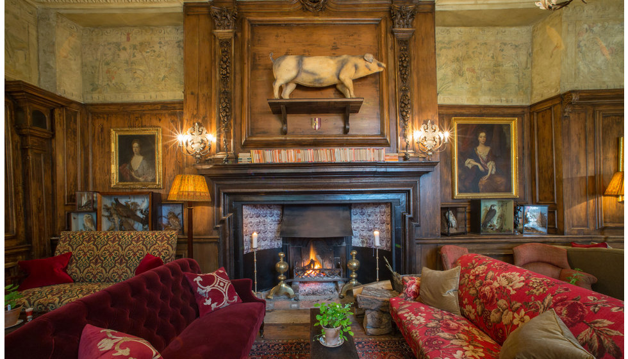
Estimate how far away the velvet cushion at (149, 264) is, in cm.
286.5
